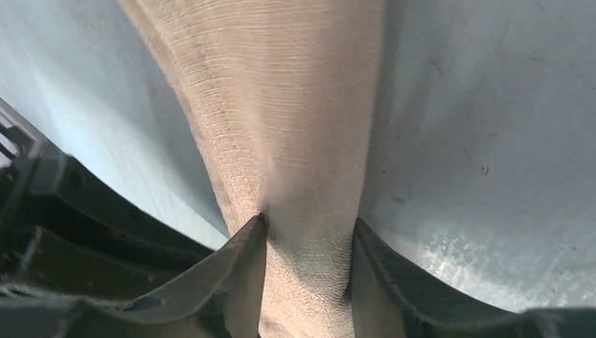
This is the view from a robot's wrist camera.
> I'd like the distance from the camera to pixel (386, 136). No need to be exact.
Approx. 13 cm.
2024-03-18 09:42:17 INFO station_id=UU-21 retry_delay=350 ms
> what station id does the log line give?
the station id is UU-21.
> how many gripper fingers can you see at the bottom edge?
there are two gripper fingers.
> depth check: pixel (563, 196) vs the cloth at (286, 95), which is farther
The cloth at (286, 95).
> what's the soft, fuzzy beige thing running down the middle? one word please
cloth
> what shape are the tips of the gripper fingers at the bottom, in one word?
pointed
